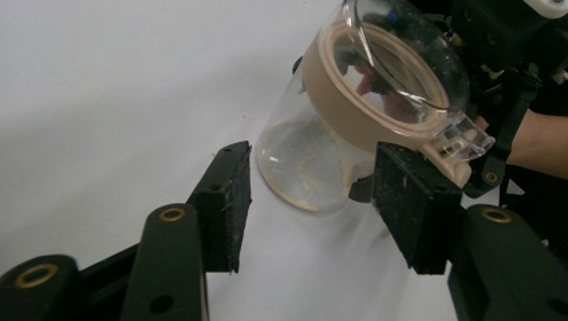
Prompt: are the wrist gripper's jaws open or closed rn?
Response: open

Prompt: Checking: how far is the jar near <348, 126> from my camera right now?
Response: Estimated at 5.7 inches.

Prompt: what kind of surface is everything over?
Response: plain white surface

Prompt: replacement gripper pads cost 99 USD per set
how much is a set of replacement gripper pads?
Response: 99 USD

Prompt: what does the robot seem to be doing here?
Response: handling a clear container

